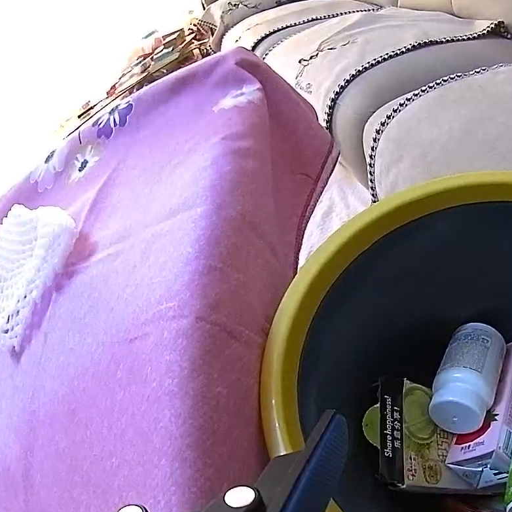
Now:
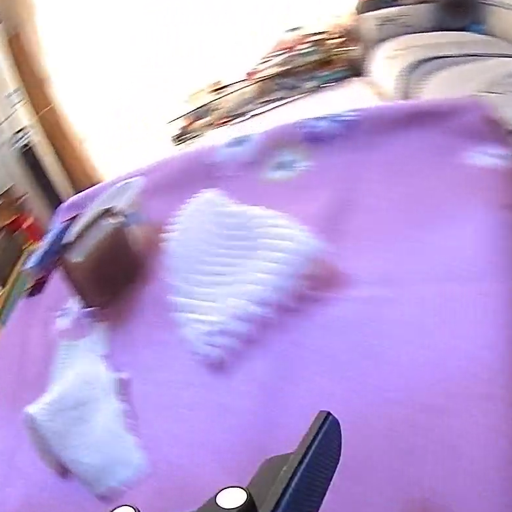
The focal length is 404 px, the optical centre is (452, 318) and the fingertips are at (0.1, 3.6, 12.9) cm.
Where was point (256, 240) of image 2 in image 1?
[39, 238]
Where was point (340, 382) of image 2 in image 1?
[76, 337]
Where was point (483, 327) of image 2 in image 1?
[170, 252]
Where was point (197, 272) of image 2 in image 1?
[4, 280]
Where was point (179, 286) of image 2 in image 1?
out of view
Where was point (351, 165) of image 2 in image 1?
[129, 146]
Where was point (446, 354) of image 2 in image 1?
[145, 288]
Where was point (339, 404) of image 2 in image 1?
[74, 357]
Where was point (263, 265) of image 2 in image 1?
[37, 257]
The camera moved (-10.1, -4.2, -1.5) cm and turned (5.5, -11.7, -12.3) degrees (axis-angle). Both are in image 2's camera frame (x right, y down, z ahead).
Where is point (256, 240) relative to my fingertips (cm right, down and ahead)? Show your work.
Match in image 1: (39, 238)
Lens distortion: too large to triangulate
Depth by eye ~ 21.7 cm
Right of the camera ~ -11.6 cm
Down from the camera ~ -4.6 cm
Offset = (right, down, depth) - fingertips = (-11.6, -4.6, 21.7) - (0.1, 3.6, 12.9) = (-11.7, -8.2, 8.8) cm
Between the fingers? no
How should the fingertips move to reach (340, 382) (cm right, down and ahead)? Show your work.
Match in image 1: (76, 337)
Lens distortion: too large to triangulate
Depth by eye ~ 18.3 cm
Right of the camera ~ -5.3 cm
Down from the camera ~ 3.0 cm
Offset = (right, down, depth) - fingertips = (-5.3, 3.0, 18.3) - (0.1, 3.6, 12.9) = (-5.4, -0.6, 5.4) cm
Between the fingers? no
